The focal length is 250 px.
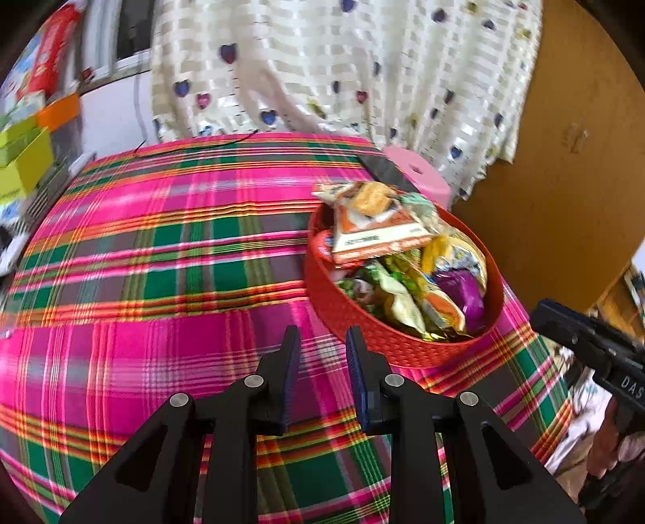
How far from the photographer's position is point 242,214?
301mm

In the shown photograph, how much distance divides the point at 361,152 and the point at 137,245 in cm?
50.2

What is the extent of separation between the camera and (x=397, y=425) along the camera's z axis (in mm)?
63

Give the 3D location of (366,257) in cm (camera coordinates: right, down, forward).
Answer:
(3.7, -1.0, 19.7)

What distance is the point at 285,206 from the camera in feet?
1.07

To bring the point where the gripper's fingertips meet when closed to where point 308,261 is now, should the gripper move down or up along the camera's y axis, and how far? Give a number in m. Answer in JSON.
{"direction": "up", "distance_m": 0.043}

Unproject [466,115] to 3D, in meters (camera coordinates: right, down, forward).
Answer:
(0.519, -0.552, 0.642)

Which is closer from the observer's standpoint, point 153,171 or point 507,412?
point 507,412

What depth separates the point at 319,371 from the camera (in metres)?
0.19

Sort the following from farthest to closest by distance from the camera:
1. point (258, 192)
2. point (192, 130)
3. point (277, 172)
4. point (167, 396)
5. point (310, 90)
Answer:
point (310, 90) → point (192, 130) → point (277, 172) → point (258, 192) → point (167, 396)

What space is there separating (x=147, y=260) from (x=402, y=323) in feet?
0.85

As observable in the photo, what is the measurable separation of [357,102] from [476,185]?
0.63 m

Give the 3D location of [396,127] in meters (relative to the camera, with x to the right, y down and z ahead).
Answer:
(0.250, -0.472, 0.692)

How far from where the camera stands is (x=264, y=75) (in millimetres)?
449

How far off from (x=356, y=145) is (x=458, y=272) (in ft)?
1.60

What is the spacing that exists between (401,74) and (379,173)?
0.43 m

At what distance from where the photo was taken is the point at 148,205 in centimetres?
28.9

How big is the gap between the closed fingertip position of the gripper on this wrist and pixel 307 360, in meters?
0.07

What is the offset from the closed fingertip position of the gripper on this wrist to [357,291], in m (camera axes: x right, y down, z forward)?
(0.030, -0.018, 0.069)

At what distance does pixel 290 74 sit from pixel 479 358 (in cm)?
67.8

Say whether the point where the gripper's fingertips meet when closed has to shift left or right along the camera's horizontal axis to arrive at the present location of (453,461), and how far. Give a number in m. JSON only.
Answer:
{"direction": "right", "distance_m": 0.042}

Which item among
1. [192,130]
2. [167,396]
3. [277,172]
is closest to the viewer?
[167,396]

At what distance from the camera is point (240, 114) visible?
0.57m

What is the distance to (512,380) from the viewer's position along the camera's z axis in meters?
0.20

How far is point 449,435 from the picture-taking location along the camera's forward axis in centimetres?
6.1

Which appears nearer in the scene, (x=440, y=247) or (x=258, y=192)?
(x=440, y=247)

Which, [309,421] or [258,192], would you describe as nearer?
[309,421]
